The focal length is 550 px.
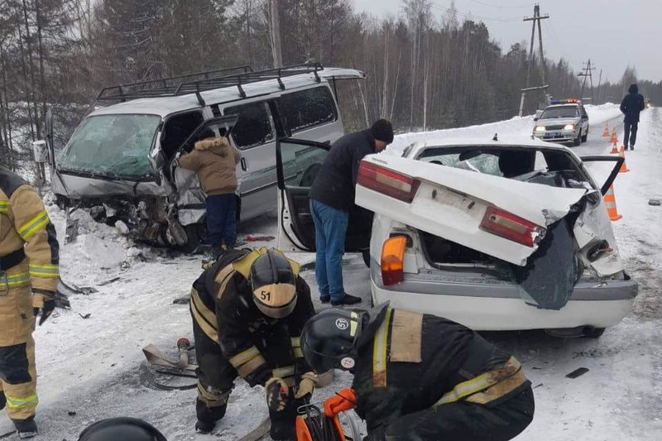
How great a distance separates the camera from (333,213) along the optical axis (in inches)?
188

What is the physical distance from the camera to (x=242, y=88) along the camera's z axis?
296 inches

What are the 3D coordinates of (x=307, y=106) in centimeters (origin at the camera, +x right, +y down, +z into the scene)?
(-37, -180, 860)

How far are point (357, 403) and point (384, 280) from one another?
4.69ft

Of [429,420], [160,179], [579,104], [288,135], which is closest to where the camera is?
[429,420]

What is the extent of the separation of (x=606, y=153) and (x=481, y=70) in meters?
45.6

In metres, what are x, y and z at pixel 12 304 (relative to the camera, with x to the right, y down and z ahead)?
(-1.89, 0.50, 3.25)

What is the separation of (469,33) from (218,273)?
65.3 m

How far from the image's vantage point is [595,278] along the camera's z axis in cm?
340

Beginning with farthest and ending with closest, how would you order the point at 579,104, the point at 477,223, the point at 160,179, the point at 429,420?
the point at 579,104, the point at 160,179, the point at 477,223, the point at 429,420

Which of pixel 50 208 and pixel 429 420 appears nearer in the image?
pixel 429 420

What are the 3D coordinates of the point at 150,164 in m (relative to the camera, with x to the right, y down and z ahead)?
(-2.15, -0.67, 6.50)

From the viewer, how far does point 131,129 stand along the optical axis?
6.91 meters

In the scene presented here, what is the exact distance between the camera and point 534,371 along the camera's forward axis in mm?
3617

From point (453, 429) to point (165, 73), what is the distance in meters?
21.4

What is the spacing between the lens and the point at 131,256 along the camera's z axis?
21.7 ft

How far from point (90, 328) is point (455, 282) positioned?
11.0 ft

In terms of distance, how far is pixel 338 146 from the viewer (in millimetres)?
4824

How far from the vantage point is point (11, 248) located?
3.28 m

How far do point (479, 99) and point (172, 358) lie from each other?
2048 inches

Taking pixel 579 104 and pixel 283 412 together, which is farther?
pixel 579 104

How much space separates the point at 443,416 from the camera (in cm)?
204

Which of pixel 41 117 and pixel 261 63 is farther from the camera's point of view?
pixel 261 63
